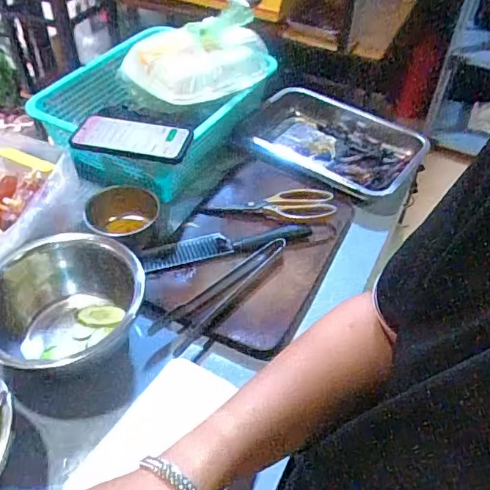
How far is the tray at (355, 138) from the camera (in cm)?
93.0
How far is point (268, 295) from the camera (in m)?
0.719
